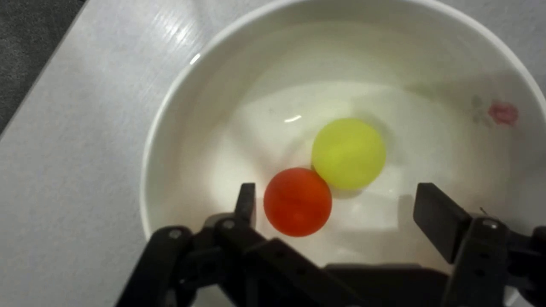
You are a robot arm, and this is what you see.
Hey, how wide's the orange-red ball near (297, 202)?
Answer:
Approx. 4cm
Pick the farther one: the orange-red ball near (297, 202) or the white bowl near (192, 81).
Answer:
The orange-red ball
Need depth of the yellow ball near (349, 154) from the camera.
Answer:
Approx. 16cm
